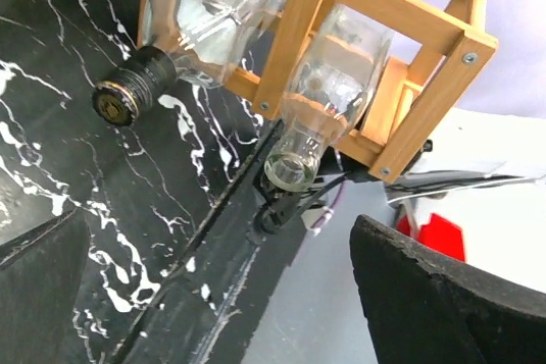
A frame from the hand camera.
Which side edge of the image is the rack at pixel <382, 140> not close to, right or left?
A: right
B: left

B

Where would you grab the rack at pixel <382, 140>, its right or left side, to pull it in toward the middle of the image?
A: left
B: right

A

